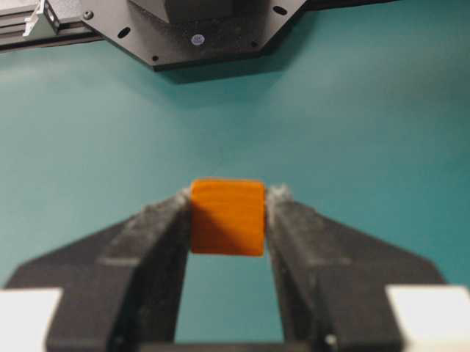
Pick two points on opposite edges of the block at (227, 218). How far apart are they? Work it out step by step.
True span ≈ 2.3 cm
Edge pixels: (227, 180), (227, 254)
Apparent span = 254 - 180 = 74 px
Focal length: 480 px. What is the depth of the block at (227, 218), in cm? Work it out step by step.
Depth = focal length × true span / apparent span = 480 × 2.3 / 74 = 14.9 cm
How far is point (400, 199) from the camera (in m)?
0.297
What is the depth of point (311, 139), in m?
0.321
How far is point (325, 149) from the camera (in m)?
0.316
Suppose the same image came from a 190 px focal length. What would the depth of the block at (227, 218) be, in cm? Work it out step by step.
Depth = focal length × true span / apparent span = 190 × 2.3 / 74 = 5.9 cm
